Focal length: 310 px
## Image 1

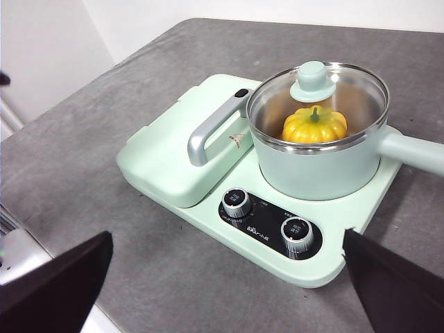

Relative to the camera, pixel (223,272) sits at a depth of three hundred ninety-eight millimetres.
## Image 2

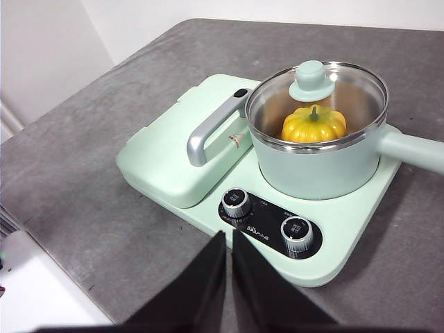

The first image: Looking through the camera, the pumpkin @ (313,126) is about three hundred eighty-nine millimetres away.
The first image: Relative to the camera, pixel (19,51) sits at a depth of one thousand two hundred ninety-nine millimetres.
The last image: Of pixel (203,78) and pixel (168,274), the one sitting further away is pixel (203,78).
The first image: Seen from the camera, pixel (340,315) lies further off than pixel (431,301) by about two hundred fifty-seven millimetres.
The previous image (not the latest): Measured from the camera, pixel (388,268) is ninety-one millimetres away.
